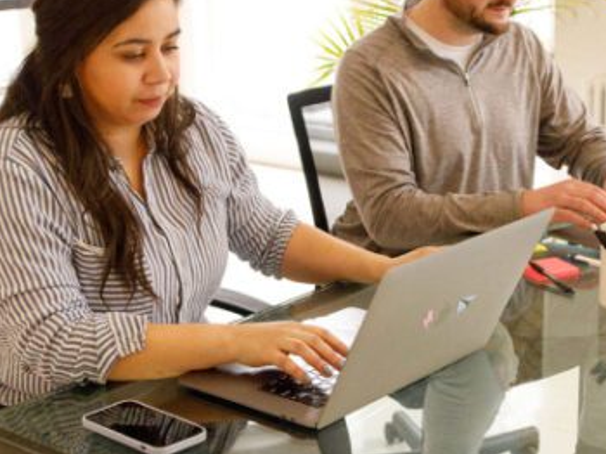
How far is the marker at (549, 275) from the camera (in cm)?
217.2
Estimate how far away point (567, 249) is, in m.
2.34
